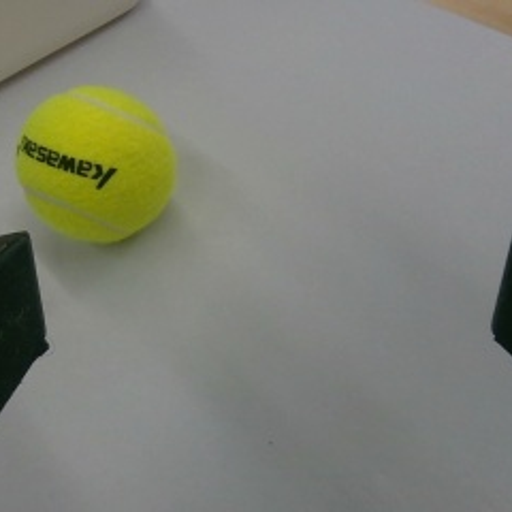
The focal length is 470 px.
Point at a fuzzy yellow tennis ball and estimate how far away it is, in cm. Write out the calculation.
Pixel: (94, 154)
Endpoints: (64, 94), (127, 236)
Size in the image = √((127 - 64)² + (236 - 94)²) = 155 px
Actual size ≈ 6.2 cm
Depth = focal length × actual size / size in the image = 470 × 6.2 / 155 = 18.8 cm
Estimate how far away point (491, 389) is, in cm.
17.9
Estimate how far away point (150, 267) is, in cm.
21.5
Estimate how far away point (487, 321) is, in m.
0.196
